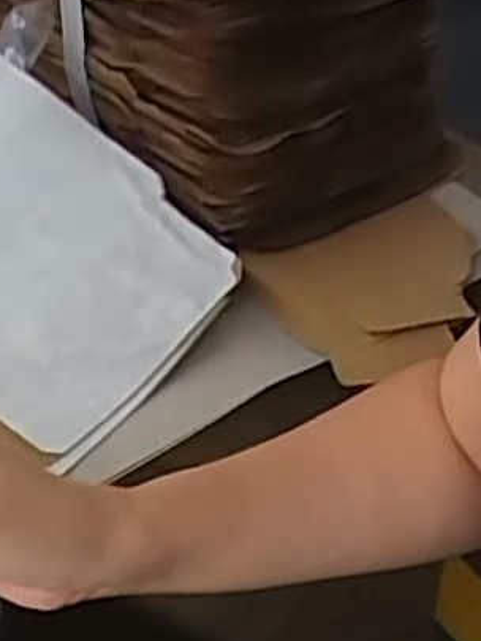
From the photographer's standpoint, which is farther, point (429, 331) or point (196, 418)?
point (429, 331)

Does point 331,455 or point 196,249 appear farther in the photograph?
point 196,249

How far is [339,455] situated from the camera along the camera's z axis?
0.457m

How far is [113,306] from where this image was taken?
1.918 feet

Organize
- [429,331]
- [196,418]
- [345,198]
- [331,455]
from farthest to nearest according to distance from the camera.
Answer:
[345,198]
[429,331]
[196,418]
[331,455]

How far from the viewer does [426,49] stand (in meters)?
0.674

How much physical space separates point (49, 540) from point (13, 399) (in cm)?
20.3

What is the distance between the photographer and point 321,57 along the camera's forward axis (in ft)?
1.995

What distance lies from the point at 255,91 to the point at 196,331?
0.145m

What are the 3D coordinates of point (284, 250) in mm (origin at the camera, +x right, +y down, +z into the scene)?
(28, -45, 656)

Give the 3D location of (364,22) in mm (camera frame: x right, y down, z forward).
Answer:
(74, -178, 620)

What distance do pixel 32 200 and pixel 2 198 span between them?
1.8cm

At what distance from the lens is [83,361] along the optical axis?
1.854 feet

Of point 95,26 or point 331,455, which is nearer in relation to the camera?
point 331,455

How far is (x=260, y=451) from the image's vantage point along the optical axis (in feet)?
1.493

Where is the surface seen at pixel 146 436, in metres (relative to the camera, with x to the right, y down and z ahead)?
(-0.051, 0.063, 0.538)

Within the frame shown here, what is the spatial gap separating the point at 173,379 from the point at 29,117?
19.2cm

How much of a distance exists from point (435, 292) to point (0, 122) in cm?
29.0

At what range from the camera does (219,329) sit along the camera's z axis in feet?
1.904

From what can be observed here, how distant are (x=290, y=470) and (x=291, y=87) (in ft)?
0.858

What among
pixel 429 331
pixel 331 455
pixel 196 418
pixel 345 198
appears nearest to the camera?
pixel 331 455

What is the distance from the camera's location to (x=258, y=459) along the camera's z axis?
449 millimetres

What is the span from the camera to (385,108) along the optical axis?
0.670 m
